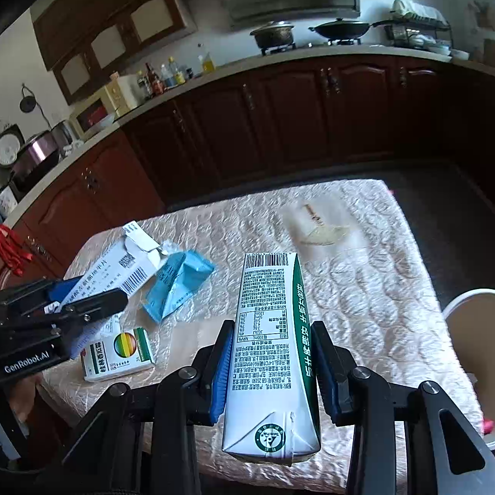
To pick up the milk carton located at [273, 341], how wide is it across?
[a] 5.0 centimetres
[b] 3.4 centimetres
b
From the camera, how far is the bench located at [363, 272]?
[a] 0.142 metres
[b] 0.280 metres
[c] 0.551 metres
b
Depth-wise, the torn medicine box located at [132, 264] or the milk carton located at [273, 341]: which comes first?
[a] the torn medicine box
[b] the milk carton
b
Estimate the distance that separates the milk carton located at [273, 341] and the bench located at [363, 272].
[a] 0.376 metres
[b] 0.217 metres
b
